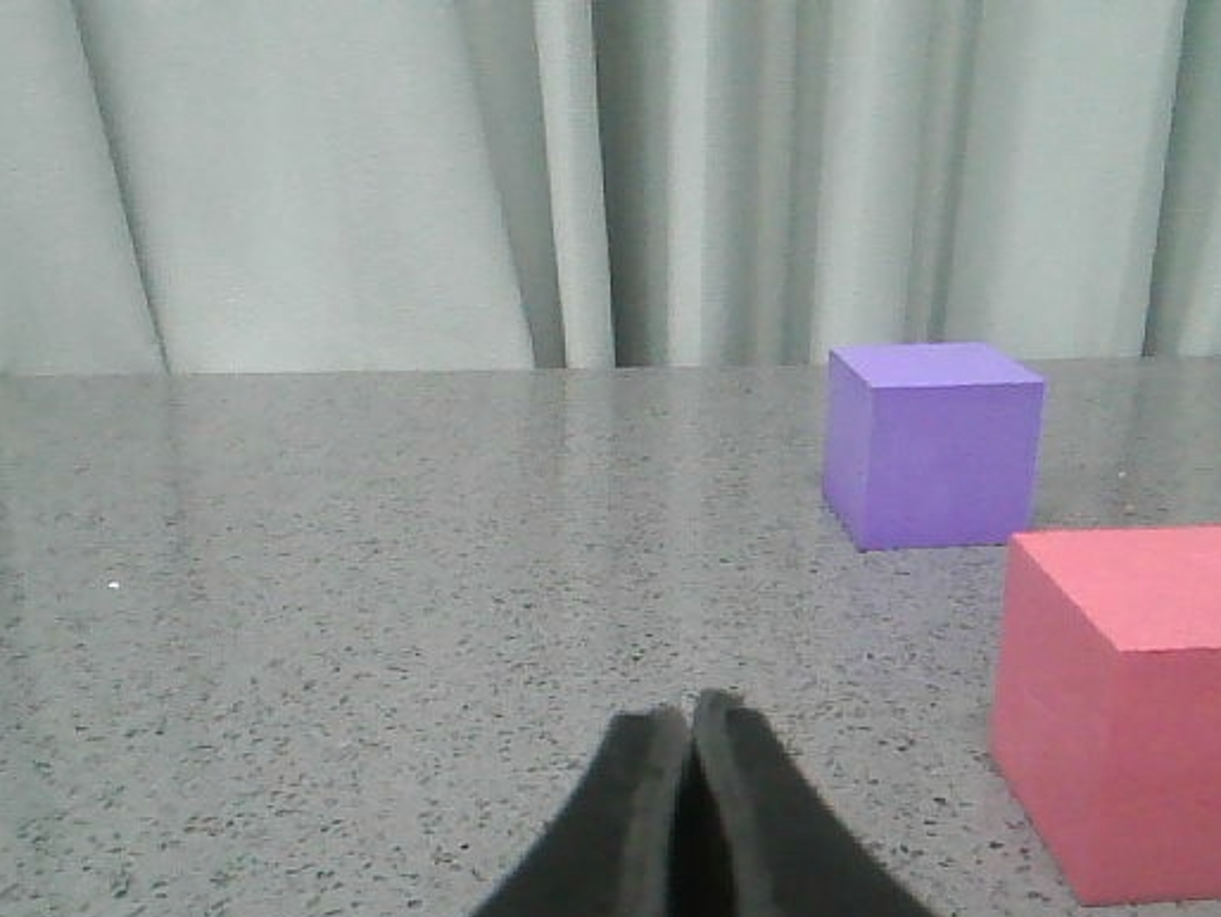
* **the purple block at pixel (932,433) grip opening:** 8 centimeters
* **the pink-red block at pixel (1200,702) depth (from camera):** 22 centimeters
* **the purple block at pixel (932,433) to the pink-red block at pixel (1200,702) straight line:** 18 centimeters
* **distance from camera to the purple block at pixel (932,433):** 40 centimeters
